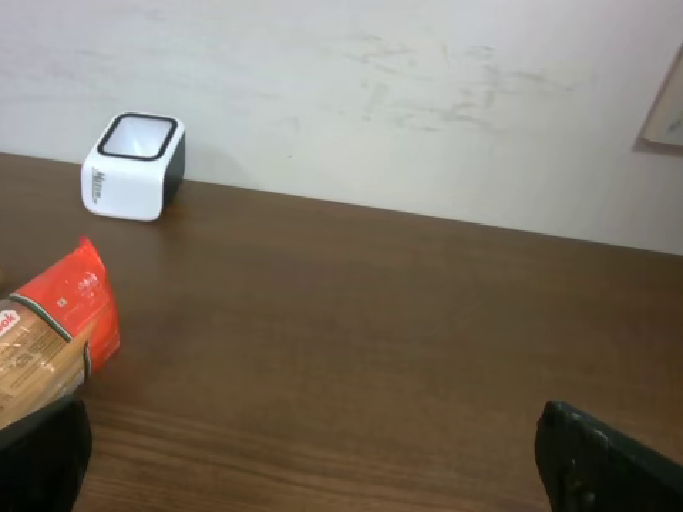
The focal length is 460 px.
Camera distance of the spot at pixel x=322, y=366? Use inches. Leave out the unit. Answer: 14.0
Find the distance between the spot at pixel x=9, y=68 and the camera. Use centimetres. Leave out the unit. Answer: 56.5
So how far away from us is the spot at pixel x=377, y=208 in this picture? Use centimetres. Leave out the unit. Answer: 64.3
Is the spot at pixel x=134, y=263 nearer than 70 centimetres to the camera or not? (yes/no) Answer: Yes
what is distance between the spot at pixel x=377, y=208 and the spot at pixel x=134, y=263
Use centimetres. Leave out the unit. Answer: 33.3
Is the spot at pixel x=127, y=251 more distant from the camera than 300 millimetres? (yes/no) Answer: Yes
